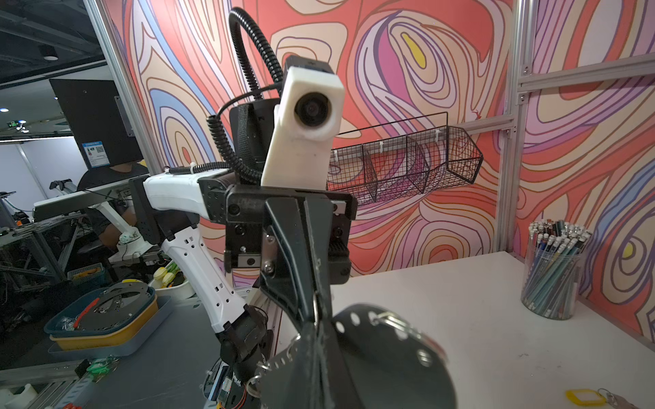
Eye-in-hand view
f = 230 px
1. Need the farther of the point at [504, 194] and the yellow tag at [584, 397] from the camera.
The point at [504, 194], it's more distant.
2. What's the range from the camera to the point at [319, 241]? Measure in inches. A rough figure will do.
Depth: 5 in.
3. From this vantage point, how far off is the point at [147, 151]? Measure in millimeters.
It's about 657 mm away.
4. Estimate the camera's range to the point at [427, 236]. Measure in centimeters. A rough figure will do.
It's about 76 cm away.
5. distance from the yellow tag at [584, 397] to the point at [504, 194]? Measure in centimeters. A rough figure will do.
About 49 cm, straight-line.
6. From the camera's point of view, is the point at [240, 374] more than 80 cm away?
no
